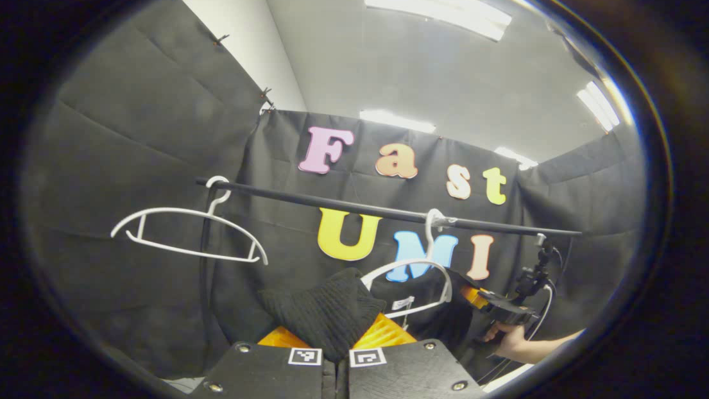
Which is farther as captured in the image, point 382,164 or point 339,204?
point 382,164

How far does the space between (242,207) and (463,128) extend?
311.3 centimetres

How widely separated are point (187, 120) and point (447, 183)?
4.849 ft

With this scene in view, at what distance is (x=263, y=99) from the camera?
128.8 cm

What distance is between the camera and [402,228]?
1036 mm

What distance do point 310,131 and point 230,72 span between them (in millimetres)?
726

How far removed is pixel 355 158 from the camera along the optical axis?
120.8cm

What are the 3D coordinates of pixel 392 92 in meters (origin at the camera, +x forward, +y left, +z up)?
(2.441, -0.559, 1.676)

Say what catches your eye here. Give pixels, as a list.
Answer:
- black knit garment [326,310]
- dull black rail [375,209]
- white hanger [399,265]

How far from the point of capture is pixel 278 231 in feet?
3.19

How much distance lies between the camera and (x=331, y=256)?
94.9 cm

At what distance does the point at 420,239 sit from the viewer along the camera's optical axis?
3.354ft

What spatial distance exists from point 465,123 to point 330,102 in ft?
7.18

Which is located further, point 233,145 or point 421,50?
point 421,50

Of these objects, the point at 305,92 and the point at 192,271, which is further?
the point at 305,92

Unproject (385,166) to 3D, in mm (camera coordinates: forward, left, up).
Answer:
(1205, -191, 224)

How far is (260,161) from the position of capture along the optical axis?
3.677 ft

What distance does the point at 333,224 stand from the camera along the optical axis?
100.3cm
